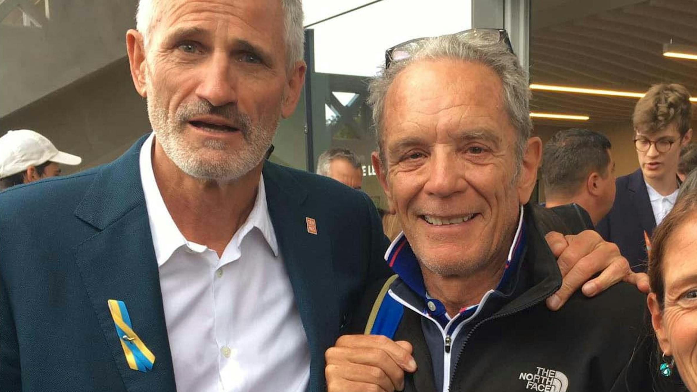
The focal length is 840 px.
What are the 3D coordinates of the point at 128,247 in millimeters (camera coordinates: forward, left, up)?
(1933, 491, -116)

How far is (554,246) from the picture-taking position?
2.12 m

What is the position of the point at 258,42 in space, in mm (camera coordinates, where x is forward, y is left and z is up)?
(2061, 215, 370)

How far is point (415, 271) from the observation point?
2.14 meters

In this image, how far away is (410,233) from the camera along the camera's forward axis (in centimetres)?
208

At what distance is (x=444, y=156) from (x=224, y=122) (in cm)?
53

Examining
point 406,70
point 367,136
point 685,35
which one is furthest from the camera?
point 685,35

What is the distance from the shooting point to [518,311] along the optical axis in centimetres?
190

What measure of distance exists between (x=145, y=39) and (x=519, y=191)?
1009mm

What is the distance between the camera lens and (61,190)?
2006 mm

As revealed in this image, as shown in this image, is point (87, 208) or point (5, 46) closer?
point (87, 208)

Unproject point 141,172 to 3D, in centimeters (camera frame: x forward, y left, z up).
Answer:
(209, 50, 6)

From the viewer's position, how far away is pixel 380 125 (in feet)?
7.24

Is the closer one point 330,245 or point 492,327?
point 492,327

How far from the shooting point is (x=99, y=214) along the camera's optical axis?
197cm

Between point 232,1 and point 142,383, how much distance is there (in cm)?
90

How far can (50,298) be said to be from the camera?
183 cm

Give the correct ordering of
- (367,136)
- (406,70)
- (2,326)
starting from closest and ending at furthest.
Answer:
(2,326)
(406,70)
(367,136)

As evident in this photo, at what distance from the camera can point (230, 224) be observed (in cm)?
214

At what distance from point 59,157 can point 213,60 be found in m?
4.34

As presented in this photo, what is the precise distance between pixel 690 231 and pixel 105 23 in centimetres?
1257

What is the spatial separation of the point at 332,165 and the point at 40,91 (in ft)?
24.0
